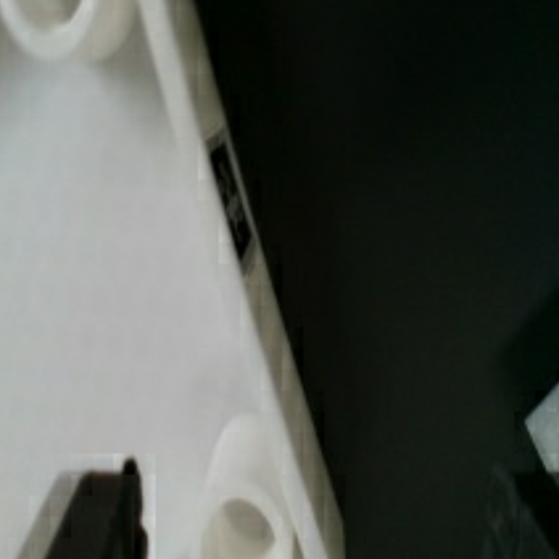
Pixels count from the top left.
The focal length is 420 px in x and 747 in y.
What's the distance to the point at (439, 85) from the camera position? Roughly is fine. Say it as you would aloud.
One hundred thirty-two millimetres
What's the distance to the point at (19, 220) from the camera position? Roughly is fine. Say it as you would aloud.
One hundred fifty millimetres
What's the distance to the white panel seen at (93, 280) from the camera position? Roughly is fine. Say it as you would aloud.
One hundred fifty-two millimetres
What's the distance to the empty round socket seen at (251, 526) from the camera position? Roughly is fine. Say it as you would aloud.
One hundred fifty-three millimetres
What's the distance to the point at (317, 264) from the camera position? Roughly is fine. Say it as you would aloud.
One hundred forty-five millimetres
